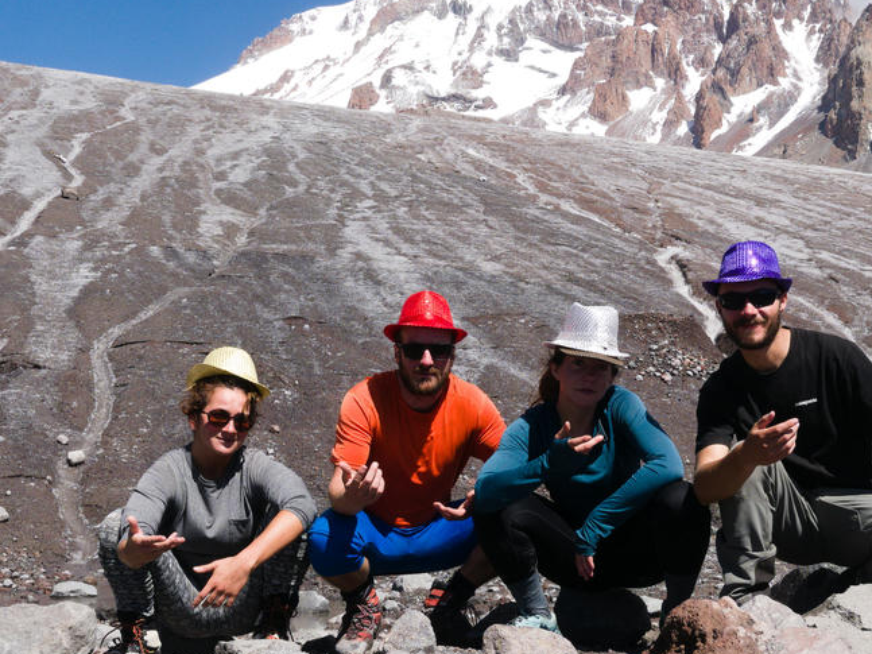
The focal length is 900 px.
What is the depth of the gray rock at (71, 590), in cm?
667.2
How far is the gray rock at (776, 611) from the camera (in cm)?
388.5
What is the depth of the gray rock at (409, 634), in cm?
459.8
